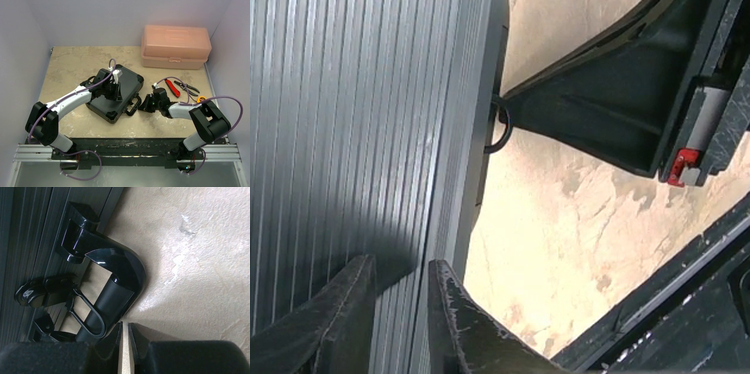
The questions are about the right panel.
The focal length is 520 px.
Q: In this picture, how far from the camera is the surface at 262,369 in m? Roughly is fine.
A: 0.07m
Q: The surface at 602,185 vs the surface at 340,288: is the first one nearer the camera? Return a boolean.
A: false
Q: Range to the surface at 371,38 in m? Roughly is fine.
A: 0.13m
